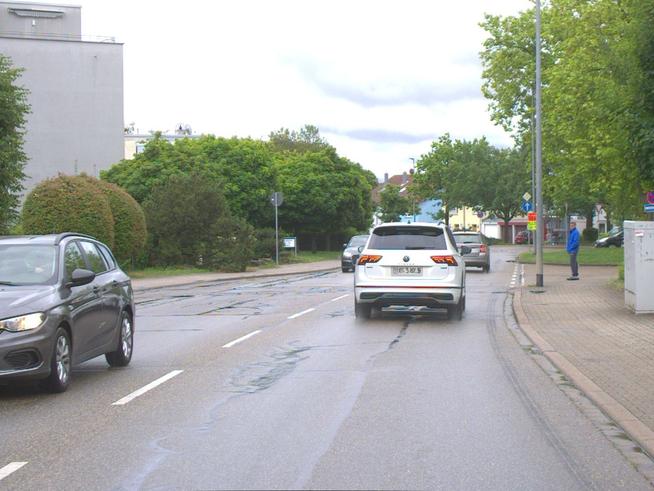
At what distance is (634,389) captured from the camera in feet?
43.5

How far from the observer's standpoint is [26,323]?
12870mm

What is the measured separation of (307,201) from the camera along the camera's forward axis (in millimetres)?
72361

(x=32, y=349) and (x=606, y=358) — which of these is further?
(x=606, y=358)

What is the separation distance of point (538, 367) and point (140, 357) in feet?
14.7

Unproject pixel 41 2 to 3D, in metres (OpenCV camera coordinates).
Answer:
(-14.50, -12.27, 70.84)

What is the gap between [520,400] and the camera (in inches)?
495

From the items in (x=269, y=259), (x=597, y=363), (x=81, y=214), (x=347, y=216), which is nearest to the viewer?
(x=597, y=363)

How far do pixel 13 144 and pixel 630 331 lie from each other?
18453 mm

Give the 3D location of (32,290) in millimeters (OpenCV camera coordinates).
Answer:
(-2825, 426, 13364)

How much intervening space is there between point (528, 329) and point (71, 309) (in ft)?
32.7

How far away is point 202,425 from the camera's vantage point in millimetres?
10836

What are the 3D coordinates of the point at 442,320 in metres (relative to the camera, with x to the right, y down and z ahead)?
(1.95, 1.24, 23.57)

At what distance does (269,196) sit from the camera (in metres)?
65.2

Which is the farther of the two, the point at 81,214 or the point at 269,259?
the point at 269,259

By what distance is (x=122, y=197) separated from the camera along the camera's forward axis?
45922 mm

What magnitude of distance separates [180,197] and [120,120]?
2098 cm

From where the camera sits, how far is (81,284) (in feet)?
45.9

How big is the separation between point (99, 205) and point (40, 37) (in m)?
26.4

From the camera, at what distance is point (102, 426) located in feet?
35.2

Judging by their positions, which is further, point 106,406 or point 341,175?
point 341,175

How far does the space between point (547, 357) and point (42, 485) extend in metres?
9.61

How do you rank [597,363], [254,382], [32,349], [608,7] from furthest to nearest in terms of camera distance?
1. [608,7]
2. [597,363]
3. [254,382]
4. [32,349]
